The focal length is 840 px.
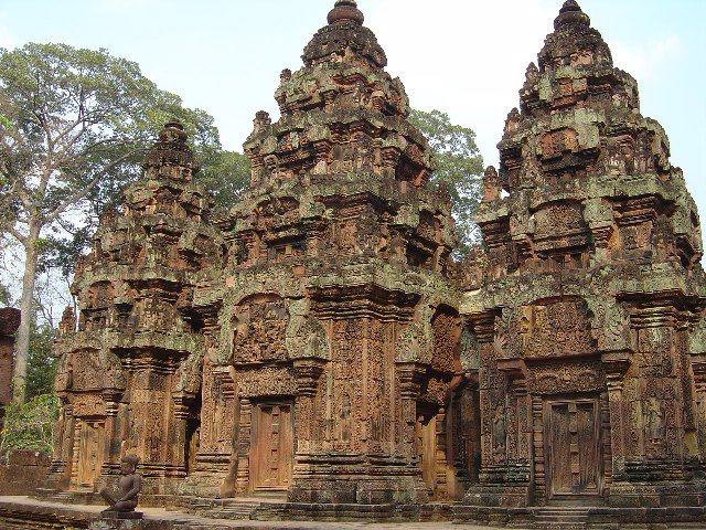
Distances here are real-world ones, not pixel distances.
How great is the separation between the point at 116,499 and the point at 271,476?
3083mm

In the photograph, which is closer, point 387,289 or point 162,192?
point 387,289

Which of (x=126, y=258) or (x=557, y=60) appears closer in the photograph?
(x=557, y=60)

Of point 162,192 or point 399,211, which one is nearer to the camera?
point 399,211

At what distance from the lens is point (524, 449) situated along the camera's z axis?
11.9 metres

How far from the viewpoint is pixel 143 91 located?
97.5ft

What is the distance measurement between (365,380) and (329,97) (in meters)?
5.52

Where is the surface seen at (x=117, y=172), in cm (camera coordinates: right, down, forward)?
(-887, -347, 3158)

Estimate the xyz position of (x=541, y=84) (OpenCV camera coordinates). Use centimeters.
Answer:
(306, -293, 1362)

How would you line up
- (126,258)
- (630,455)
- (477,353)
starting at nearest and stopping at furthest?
(630,455)
(477,353)
(126,258)

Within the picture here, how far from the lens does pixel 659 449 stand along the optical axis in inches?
432

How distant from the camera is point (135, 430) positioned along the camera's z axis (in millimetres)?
16750

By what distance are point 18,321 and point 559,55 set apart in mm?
9814

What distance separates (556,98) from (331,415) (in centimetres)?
619

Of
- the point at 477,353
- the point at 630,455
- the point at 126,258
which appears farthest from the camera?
the point at 126,258

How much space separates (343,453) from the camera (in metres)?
12.9

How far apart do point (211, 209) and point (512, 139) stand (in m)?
8.52

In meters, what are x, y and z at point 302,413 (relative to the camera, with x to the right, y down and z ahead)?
(-0.80, 2.36, 13.31)

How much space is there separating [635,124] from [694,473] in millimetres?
5108

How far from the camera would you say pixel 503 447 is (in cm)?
1207

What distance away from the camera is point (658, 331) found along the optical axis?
11375mm

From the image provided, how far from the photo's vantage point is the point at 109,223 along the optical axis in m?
19.5

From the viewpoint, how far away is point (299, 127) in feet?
50.5
